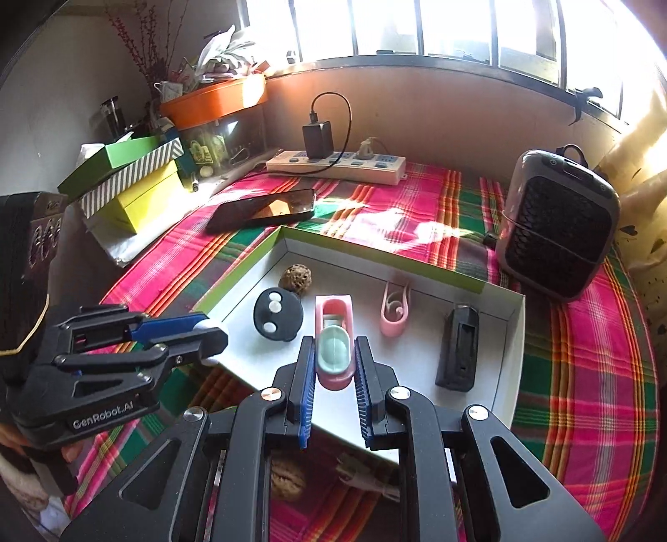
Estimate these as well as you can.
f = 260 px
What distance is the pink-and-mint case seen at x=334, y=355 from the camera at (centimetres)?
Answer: 10.8
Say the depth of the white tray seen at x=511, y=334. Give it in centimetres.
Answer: 16.6
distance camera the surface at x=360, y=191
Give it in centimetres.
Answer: 36.7
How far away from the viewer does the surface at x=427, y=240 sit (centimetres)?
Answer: 27.3
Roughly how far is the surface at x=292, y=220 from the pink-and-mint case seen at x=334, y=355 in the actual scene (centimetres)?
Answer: 24.9
